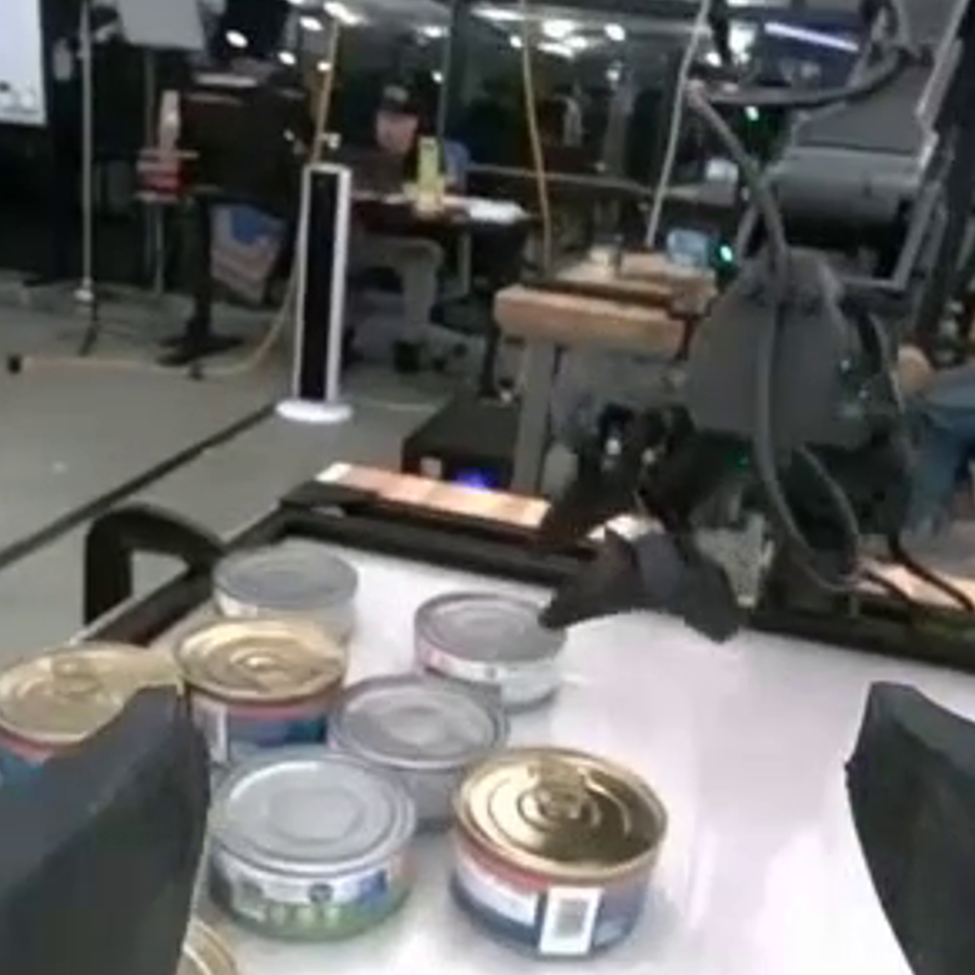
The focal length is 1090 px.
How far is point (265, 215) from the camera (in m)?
4.464
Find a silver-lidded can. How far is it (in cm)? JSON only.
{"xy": [489, 646], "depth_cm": 61.6}
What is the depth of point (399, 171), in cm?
436.2
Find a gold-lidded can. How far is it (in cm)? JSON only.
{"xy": [58, 696], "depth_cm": 47.7}
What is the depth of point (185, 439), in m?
3.695
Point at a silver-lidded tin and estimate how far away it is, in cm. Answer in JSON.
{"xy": [288, 579], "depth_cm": 65.4}
